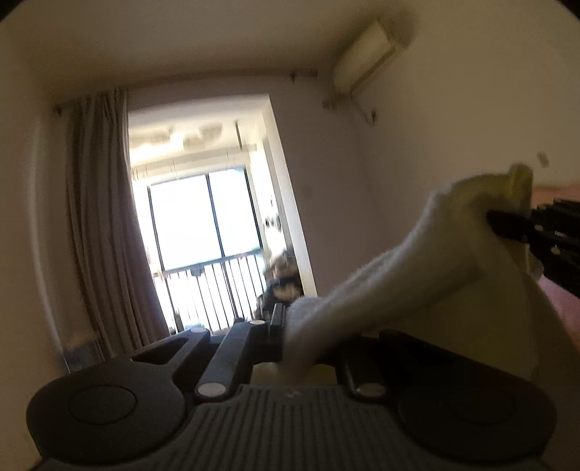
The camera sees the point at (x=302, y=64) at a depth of 1.99 m.
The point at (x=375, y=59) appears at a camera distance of 1.59 m.
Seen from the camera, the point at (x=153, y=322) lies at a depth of 1.69 m.
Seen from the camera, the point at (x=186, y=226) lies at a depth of 2.89 m.
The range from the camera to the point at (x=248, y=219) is 3.15 m.
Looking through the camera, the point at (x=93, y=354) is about 1.25 m away.
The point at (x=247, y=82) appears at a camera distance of 1.95 m.
